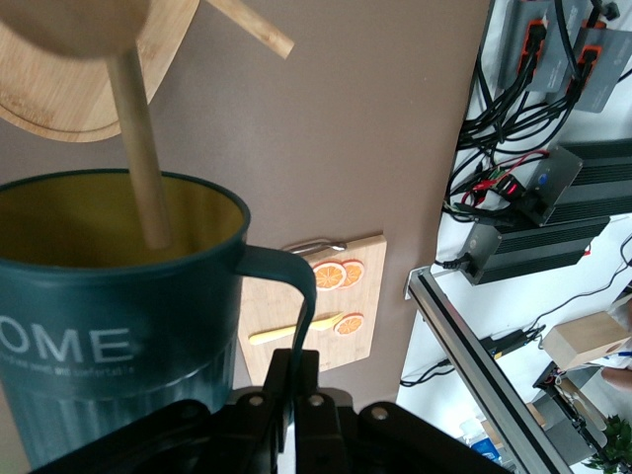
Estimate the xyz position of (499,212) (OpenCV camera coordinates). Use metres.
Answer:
(0.273, -0.043, 0.578)

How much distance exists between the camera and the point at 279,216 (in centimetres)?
48.1

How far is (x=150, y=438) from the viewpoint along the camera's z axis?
0.10 metres

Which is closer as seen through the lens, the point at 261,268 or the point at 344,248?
the point at 261,268

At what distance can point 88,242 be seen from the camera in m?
0.15

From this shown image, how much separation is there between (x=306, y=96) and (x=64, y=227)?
296 millimetres

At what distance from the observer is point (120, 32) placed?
0.10 metres

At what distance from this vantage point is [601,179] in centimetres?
56.8

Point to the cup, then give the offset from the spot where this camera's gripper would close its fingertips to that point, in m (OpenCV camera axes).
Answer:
(109, 337), offset (-0.042, -0.038, -0.069)

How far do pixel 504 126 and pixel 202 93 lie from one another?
1.213 feet

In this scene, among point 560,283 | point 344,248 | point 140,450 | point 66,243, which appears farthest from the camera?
point 560,283

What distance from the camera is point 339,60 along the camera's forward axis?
0.37 meters

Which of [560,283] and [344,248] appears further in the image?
[560,283]

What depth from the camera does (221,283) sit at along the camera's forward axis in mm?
112

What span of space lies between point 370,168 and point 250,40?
207mm

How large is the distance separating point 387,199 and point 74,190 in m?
0.42

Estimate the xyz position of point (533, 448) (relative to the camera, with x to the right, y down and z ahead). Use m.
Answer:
(0.259, 0.250, 0.457)

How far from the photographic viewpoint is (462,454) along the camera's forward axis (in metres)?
0.09
